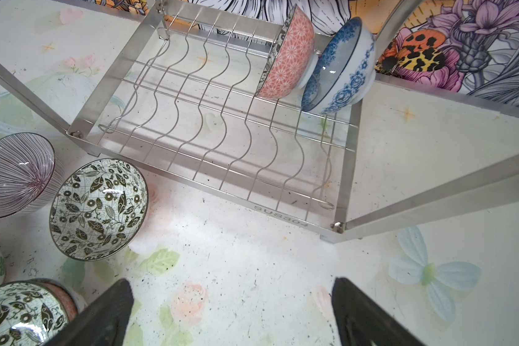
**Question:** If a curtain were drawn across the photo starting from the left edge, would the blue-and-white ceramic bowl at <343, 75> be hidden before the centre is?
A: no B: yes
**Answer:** A

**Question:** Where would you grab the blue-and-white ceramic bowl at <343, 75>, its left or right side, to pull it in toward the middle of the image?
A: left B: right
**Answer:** A

